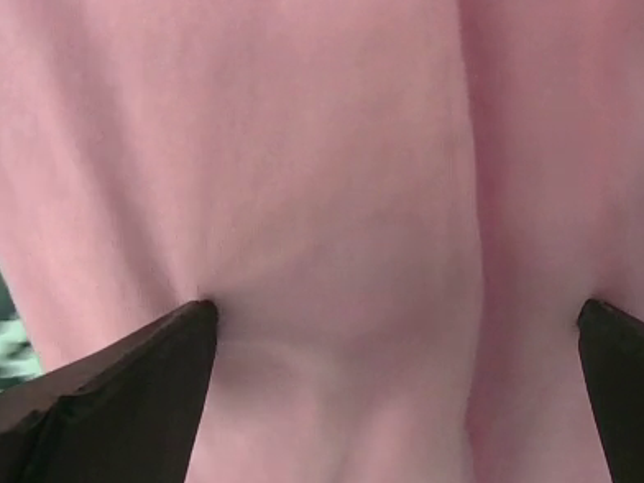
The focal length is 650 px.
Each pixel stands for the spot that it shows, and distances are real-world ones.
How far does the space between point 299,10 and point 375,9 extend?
1.5 cm

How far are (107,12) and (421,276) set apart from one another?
8.3cm

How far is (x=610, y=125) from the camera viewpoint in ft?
0.411

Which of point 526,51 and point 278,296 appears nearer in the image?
point 526,51

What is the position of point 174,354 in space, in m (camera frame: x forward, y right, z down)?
(0.130, -0.028, 0.022)

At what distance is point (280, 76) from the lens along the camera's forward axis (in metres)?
0.131

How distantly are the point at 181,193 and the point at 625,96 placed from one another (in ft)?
0.310

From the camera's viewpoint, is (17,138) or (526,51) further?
(17,138)

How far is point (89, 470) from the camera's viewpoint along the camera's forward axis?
9.6cm

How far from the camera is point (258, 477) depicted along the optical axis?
0.166 metres

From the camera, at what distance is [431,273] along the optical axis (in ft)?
0.458

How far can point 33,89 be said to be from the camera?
0.453 feet

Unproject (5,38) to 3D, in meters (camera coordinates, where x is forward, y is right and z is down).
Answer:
(0.135, -0.062, -0.040)

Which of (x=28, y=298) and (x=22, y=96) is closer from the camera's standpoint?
(x=22, y=96)

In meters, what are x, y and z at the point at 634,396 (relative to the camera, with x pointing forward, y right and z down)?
(0.110, 0.056, 0.028)

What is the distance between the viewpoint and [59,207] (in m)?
0.148

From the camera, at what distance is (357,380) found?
152mm

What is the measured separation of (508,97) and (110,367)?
0.289ft

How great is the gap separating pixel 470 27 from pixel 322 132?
36 mm

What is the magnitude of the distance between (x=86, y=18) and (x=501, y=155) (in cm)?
8.7

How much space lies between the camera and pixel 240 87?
0.132 metres
